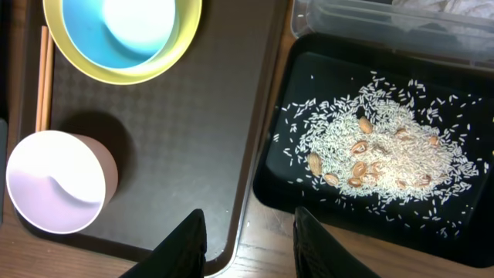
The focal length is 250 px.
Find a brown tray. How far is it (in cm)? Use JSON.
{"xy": [193, 154], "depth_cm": 31.2}
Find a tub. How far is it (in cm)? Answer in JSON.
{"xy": [370, 22], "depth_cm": 26.6}
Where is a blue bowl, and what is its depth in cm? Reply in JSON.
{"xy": [132, 28], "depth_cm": 29.6}
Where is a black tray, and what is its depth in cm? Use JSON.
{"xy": [279, 181], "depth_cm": 30.7}
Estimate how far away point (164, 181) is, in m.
0.319
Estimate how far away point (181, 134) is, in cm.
31.0
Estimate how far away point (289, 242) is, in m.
0.317
